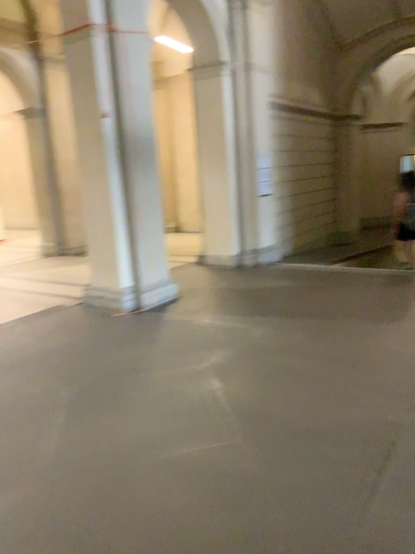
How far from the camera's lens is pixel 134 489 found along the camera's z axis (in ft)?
7.79

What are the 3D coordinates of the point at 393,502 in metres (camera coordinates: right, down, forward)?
(0.87, 1.08, 2.15)

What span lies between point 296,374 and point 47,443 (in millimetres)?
1846

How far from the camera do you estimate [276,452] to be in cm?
259

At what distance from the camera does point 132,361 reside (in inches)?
159

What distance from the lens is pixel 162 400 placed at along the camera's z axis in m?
3.31

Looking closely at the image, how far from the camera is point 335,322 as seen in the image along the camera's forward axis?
4.66 metres

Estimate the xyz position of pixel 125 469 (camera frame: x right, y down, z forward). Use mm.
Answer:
(-448, 1095, 2537)

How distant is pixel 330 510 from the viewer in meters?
2.13

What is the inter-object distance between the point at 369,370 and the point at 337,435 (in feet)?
3.24

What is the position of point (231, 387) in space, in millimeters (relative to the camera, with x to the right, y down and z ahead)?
(184, 868, 3432)

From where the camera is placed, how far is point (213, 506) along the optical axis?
2.21m

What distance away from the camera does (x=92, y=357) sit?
4203 millimetres

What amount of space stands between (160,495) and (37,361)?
2337 mm

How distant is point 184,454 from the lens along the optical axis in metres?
2.64

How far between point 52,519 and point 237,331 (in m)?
2.69
